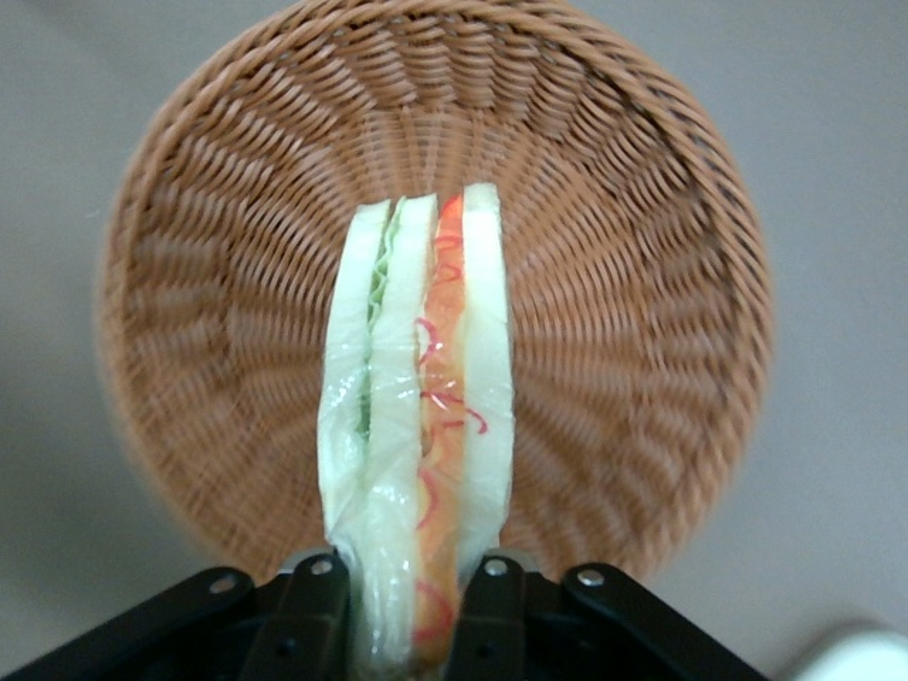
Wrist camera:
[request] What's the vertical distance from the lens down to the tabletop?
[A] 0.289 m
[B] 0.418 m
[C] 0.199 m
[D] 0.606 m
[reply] [A]
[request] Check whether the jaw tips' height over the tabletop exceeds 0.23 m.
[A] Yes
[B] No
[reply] [B]
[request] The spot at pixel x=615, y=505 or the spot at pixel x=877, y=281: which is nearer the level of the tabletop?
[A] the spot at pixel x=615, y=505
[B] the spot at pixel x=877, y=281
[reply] [B]
